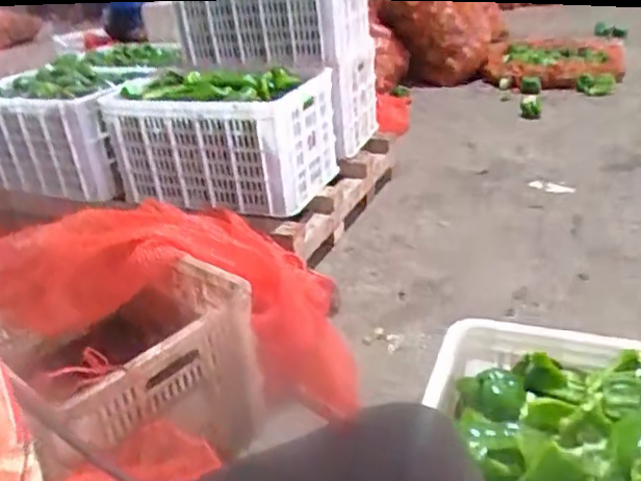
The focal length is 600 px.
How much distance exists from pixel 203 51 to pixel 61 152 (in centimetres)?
43.8

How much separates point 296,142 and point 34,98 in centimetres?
67.4

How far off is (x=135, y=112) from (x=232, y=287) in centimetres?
65.6

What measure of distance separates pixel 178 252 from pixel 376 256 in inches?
26.74

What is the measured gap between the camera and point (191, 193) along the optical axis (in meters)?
1.452

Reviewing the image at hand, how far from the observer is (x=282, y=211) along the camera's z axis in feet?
4.658

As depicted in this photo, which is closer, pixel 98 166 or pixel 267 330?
pixel 267 330

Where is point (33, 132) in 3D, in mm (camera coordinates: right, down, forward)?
(-712, -268, 1503)

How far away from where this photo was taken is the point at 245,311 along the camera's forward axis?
97.3 centimetres

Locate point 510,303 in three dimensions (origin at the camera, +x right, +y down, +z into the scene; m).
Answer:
(0.426, 0.141, 1.356)

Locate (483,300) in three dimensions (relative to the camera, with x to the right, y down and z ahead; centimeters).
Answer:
(39.1, 14.4, 145.2)

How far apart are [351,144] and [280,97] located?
333 millimetres

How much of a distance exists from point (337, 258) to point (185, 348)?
0.819 m

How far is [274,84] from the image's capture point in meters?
1.351

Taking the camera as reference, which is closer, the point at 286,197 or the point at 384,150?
the point at 286,197

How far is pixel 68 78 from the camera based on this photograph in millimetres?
1563

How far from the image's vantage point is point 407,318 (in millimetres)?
1287

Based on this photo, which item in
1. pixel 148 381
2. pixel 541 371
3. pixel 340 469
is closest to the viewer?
pixel 340 469

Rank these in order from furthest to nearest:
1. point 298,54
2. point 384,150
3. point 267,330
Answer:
point 384,150
point 298,54
point 267,330

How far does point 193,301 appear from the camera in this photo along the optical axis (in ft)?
3.434

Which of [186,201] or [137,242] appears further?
[186,201]

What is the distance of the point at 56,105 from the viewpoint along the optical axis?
4.798 ft

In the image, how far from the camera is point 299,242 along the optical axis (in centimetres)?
146.5
